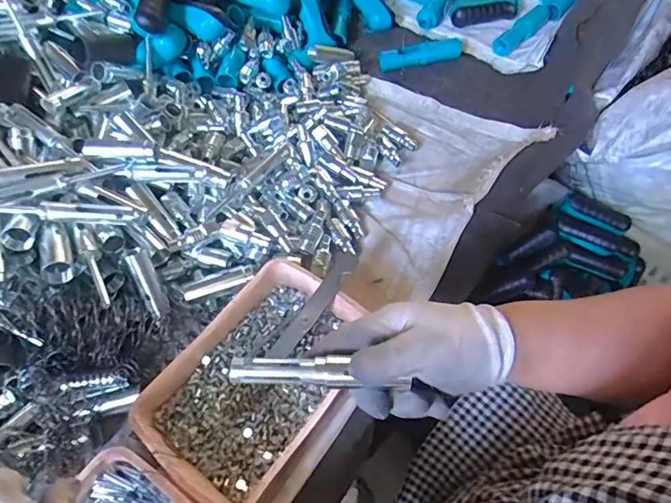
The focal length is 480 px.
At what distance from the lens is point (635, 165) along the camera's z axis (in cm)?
72.9

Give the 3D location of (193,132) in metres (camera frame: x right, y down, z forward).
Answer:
(-0.177, -0.151, 0.608)

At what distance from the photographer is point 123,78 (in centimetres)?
60.7

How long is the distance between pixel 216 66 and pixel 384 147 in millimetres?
285

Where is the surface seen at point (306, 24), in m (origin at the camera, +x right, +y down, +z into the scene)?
(-0.045, -0.352, 0.734)

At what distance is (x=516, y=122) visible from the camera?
631 mm

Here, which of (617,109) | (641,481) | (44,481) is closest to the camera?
(641,481)

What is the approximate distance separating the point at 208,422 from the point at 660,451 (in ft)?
1.142

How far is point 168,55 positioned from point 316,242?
0.348 m

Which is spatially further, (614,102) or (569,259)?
(569,259)

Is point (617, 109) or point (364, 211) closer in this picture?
point (364, 211)

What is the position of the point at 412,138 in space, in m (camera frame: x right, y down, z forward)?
(0.102, -0.150, 0.627)

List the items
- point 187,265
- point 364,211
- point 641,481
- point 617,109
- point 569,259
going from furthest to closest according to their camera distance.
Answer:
point 569,259
point 617,109
point 364,211
point 187,265
point 641,481

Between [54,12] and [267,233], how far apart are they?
43.8 centimetres

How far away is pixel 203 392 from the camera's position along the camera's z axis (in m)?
0.461

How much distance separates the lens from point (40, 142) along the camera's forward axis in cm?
52.6

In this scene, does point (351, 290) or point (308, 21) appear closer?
point (351, 290)

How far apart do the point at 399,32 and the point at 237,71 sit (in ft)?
0.885

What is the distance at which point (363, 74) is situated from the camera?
0.718 m

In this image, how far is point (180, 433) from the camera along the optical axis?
1.454 feet

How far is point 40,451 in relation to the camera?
42.7 cm

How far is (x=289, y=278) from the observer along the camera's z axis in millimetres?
501

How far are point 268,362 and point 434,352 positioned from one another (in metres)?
0.120
